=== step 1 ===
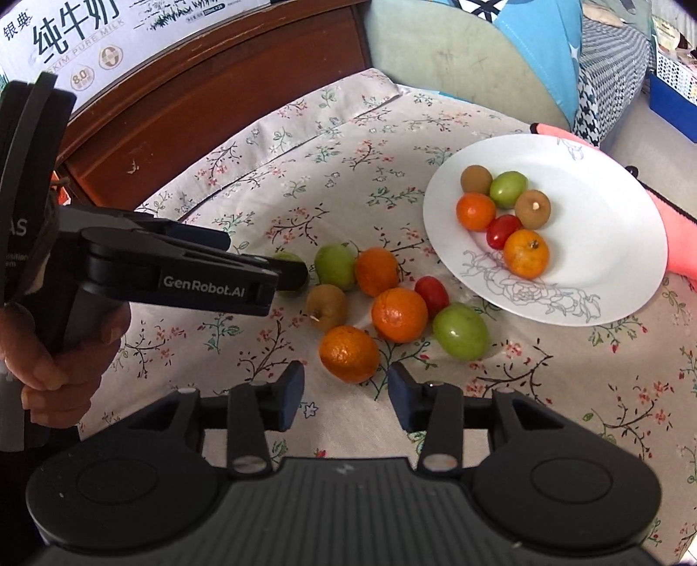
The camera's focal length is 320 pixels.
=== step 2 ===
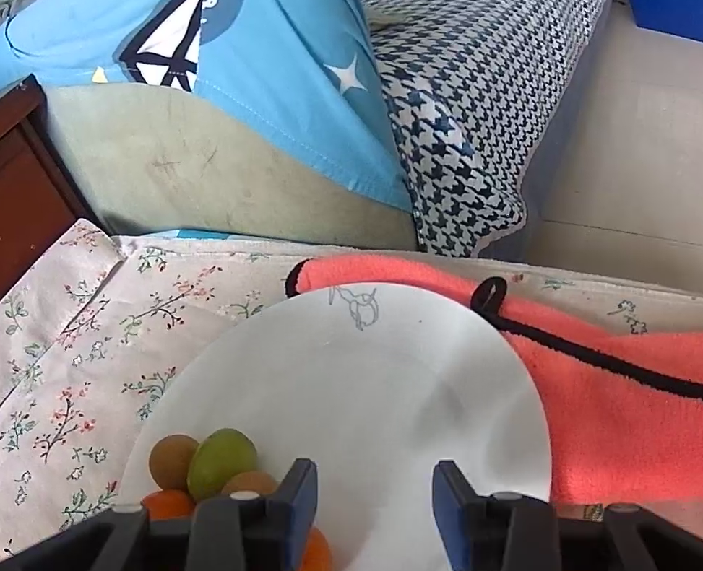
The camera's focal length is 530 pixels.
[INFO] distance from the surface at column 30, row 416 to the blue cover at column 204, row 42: 28.0 cm
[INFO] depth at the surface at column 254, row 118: 32.0 cm
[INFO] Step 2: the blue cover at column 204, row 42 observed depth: 29.6 cm
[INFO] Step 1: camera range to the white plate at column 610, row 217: 19.2 cm
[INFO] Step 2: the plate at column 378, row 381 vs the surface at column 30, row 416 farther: the surface at column 30, row 416
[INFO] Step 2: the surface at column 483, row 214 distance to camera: 48.5 cm
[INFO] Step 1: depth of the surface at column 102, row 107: 22.2 cm
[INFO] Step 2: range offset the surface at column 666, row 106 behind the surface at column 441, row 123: 61.3 cm
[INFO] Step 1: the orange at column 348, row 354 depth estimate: 16.7 cm
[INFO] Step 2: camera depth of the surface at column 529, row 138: 65.4 cm
